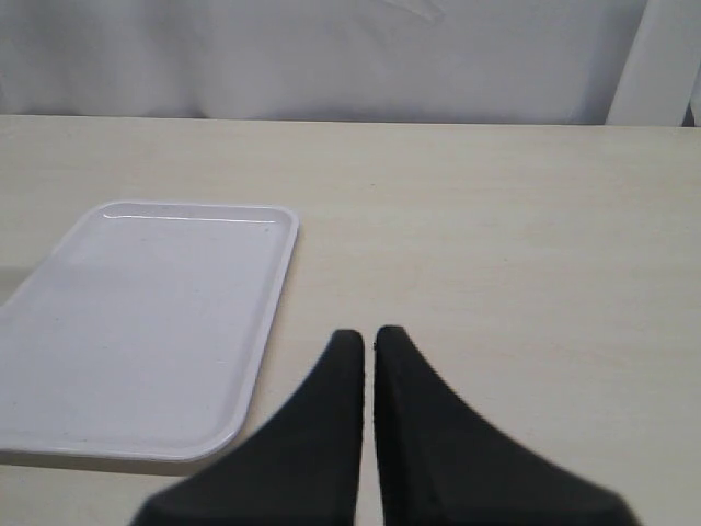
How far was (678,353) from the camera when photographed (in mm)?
358

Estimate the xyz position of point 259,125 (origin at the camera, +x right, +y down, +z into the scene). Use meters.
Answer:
(-0.111, -0.142, 0.664)

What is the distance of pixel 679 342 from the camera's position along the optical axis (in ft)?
1.202

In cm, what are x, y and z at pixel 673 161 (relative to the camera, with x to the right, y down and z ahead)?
(34.0, -8.4, 57.3)

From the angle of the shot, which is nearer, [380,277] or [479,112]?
[380,277]

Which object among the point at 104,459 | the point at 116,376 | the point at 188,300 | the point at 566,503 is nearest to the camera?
the point at 566,503

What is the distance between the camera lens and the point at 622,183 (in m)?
0.538

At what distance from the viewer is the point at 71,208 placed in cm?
51.3

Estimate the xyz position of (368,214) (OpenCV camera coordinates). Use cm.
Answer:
(1.8, -2.5, 49.9)

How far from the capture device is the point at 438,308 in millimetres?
395

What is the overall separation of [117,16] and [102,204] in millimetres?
247

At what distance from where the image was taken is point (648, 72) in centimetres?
60.0

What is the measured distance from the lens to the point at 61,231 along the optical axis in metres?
0.481

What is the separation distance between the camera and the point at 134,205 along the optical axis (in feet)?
1.663

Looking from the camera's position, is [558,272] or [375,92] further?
[375,92]

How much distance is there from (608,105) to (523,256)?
298mm

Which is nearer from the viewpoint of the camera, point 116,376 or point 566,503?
point 566,503

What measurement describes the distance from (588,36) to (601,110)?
0.091m

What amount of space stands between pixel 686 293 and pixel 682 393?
103mm

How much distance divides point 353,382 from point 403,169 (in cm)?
49.2

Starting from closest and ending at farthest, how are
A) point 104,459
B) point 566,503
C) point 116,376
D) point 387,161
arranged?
point 566,503 < point 104,459 < point 116,376 < point 387,161

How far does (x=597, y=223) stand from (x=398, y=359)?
43.9 cm

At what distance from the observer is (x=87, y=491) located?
289 millimetres
